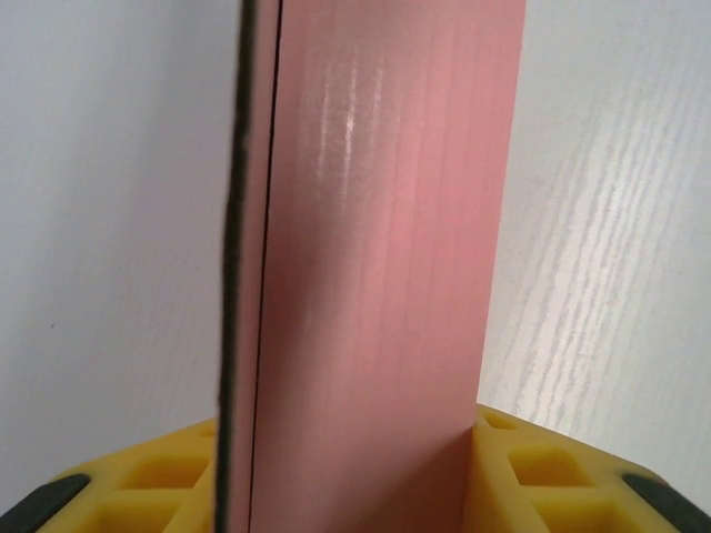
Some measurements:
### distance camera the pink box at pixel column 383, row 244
6.4 cm

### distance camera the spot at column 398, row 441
6.8 cm

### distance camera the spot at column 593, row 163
16.9 cm

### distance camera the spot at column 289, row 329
6.2 cm

